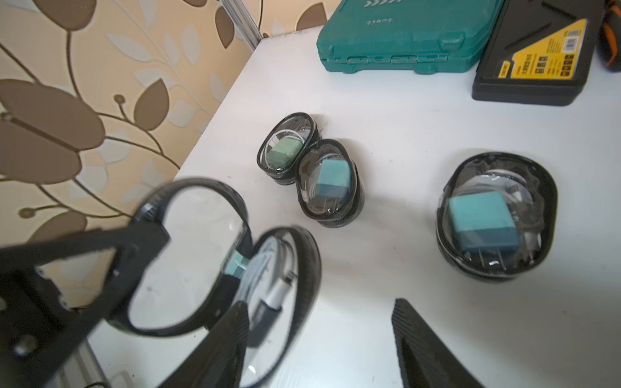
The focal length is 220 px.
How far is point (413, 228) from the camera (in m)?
0.23
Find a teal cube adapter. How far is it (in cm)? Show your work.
Position in the image: (484, 225)
Opposite edges: (479, 193), (488, 249)
Span in the image = sqrt((488 - 479)^2 + (249 - 193)^2) = 57 px
True span: about 4.4 cm
Distance = focal length * true span / span in the image = 220 * 4.4 / 57 = 17.0 cm
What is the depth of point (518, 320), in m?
0.17
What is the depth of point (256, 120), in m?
0.44
